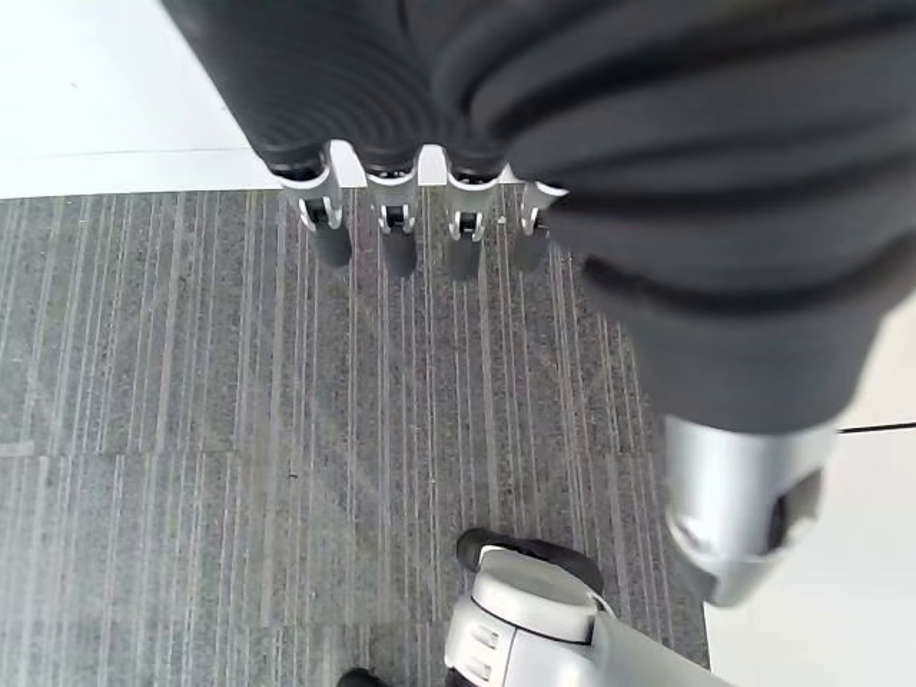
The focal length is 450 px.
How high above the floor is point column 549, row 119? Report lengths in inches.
23.1 inches
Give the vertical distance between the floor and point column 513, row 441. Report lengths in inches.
0.0 inches
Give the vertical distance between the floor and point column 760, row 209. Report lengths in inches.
23.2 inches
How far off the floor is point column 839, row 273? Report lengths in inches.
23.0 inches
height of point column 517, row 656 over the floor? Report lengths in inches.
16.8 inches
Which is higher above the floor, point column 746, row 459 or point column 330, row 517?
point column 746, row 459
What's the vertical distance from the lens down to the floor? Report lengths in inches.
25.1 inches
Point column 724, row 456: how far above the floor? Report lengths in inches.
21.9 inches
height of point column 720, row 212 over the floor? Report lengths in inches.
23.1 inches
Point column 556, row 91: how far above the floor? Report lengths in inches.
23.2 inches
